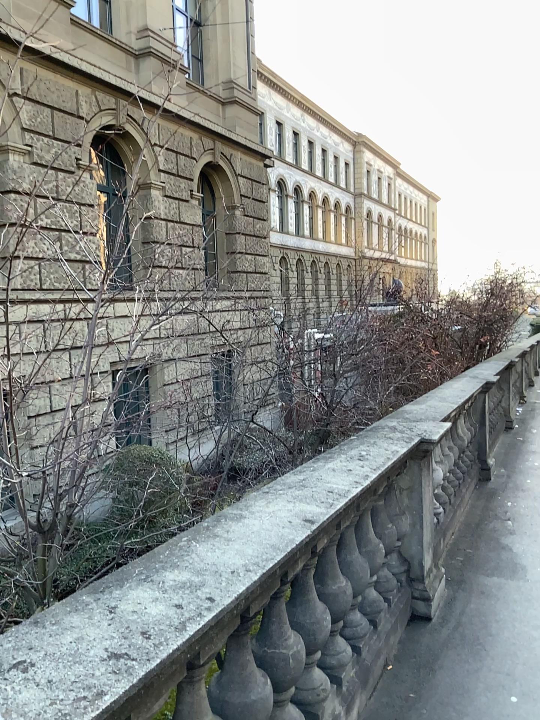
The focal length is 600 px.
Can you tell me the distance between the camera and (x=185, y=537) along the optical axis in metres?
1.69

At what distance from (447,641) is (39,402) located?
2432 millimetres

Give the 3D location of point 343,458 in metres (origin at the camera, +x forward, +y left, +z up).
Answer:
(2.62, -0.33, -0.47)

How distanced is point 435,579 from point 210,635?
280 centimetres

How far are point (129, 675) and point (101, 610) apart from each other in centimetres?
24

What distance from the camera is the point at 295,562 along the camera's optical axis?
6.20 ft

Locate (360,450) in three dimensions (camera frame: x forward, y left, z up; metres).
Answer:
(2.74, -0.42, -0.45)

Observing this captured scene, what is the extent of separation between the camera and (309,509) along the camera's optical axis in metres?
1.95

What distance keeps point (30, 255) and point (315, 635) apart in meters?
1.65

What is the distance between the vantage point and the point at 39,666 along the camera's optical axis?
106 centimetres

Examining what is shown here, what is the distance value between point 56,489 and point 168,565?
0.55m

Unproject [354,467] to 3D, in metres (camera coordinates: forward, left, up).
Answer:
(2.49, -0.36, -0.48)

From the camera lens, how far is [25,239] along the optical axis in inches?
68.1

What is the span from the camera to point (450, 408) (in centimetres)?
386

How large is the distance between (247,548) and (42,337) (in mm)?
819

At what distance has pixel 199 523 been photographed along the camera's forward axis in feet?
6.04

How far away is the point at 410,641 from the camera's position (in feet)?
10.2

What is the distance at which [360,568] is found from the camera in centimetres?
278
